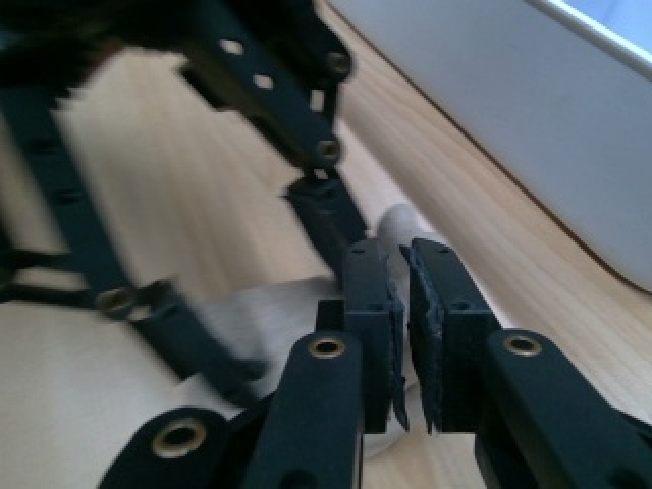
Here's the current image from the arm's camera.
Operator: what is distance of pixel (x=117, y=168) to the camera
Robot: 220 millimetres
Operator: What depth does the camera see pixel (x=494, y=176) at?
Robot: 196 millimetres
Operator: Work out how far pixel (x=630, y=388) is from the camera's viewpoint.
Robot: 139 millimetres
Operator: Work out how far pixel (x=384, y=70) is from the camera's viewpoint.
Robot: 246 millimetres
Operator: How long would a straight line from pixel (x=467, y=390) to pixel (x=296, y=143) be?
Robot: 73 millimetres
